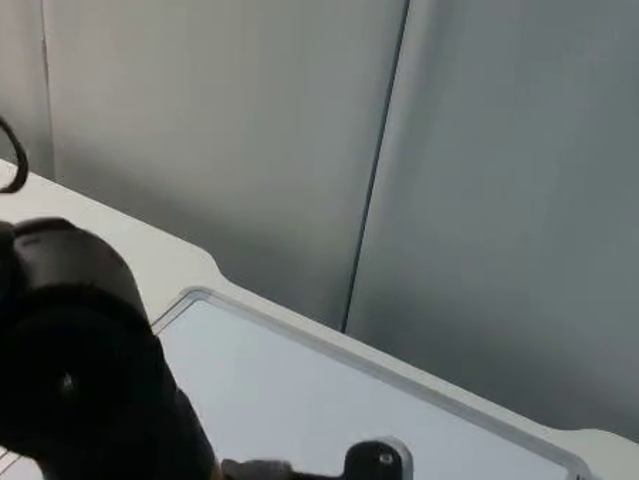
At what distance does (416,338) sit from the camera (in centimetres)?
83.6

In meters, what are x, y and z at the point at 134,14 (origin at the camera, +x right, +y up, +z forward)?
(-0.174, 0.211, 0.834)

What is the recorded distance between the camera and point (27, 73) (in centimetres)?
94.8

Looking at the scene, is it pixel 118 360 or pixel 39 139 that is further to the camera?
pixel 39 139

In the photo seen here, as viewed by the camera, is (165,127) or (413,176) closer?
(413,176)

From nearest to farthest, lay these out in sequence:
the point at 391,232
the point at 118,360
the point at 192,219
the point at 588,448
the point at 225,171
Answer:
the point at 118,360 → the point at 588,448 → the point at 391,232 → the point at 225,171 → the point at 192,219

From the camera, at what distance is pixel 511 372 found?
797 millimetres

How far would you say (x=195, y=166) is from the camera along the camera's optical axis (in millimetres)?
885

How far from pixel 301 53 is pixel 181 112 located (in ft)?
0.54

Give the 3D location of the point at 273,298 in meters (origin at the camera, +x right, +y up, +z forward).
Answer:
(-0.049, -0.063, 0.915)

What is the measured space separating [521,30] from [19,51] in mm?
552

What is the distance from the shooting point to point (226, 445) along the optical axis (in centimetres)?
65.8

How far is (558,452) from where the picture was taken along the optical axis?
697 millimetres

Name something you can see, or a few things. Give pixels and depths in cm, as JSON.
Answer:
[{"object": "grey partition wall", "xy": [553, 139], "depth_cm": 67.2}]

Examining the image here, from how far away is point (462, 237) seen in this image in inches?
29.78

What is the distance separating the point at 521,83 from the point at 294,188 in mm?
251

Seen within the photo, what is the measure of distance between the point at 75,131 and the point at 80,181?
0.06 m

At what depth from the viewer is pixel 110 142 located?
933mm
